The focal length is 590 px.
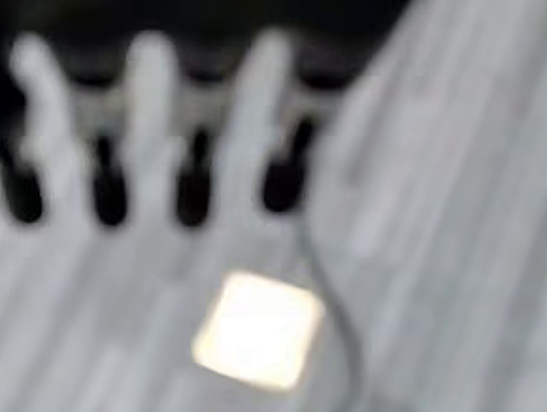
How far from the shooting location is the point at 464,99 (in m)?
0.816

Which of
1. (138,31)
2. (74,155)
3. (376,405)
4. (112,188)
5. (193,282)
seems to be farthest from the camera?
(74,155)

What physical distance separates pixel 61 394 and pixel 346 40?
2.168 feet

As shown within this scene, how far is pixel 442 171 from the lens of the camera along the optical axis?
76.7cm

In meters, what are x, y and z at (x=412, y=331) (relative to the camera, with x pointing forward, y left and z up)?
(0.668, -0.148, -0.137)

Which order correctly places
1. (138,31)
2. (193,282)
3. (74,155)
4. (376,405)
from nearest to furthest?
(138,31), (376,405), (193,282), (74,155)

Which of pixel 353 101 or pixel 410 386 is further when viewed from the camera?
pixel 353 101

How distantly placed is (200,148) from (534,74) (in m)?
0.767

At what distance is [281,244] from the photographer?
0.735m

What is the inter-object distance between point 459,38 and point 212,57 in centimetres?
82.1

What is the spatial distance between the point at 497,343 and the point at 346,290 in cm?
16.0

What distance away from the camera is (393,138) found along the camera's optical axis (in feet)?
2.613

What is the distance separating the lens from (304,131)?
0.129 metres

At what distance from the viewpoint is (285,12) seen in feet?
0.280

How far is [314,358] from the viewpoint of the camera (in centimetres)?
66.1

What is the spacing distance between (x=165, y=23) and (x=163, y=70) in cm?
83.4

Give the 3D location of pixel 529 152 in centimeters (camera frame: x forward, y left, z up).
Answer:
(76.9, -28.4, 5.4)

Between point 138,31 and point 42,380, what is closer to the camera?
point 138,31

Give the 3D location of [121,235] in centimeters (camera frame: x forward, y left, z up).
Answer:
(75.5, 19.4, -3.5)

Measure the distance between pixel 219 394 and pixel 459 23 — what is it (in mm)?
567

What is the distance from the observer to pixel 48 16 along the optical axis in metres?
0.076

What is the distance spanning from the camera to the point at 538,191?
2.435 feet

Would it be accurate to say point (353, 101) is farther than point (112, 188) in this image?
Yes
